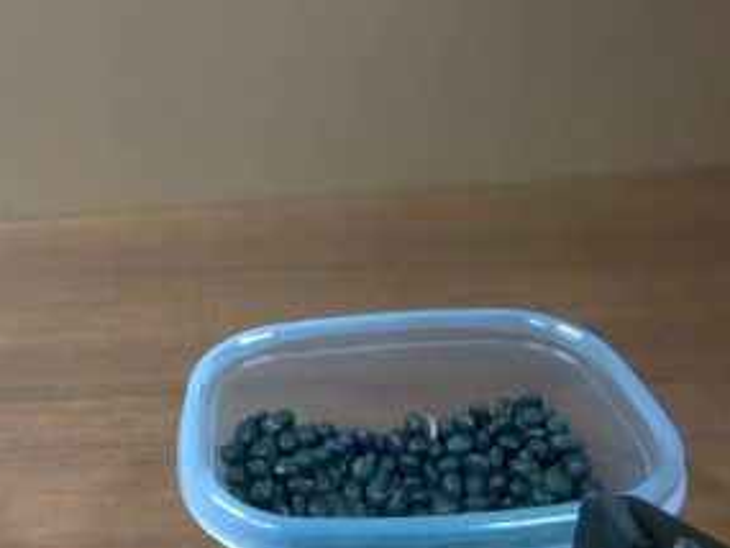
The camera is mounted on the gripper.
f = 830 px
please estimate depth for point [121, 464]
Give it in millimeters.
374 mm
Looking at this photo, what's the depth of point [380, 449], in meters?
0.344 m
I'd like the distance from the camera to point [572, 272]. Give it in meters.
0.539 m
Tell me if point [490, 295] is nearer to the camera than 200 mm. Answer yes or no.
no
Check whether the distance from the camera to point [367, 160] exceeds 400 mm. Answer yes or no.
yes
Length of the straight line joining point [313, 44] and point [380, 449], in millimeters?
329 mm
